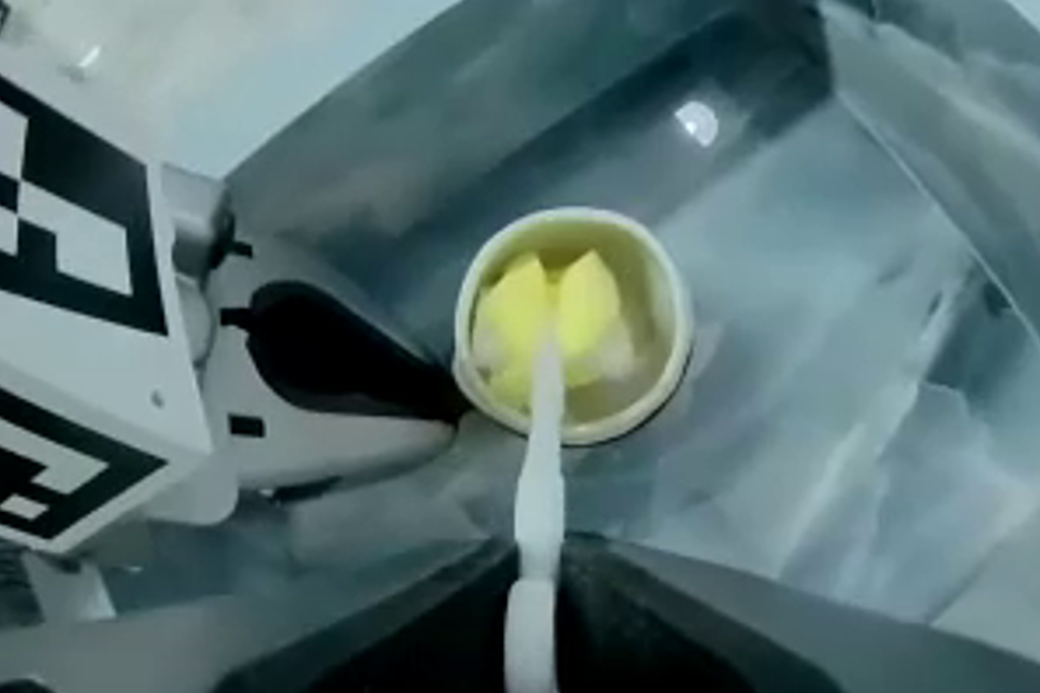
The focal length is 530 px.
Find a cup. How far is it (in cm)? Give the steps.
Position in the image: (649, 372)
Endpoints: (453, 327), (691, 327)
Size in pixels = 691 - 453 = 238 px
Physical size ≈ 9.0 cm
Distance = focal length · physical size / size in pixels = 530 · 9.0 / 238 = 20.0 cm
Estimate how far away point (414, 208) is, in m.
0.282
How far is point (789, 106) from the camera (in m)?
0.280
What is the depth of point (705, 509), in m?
0.240
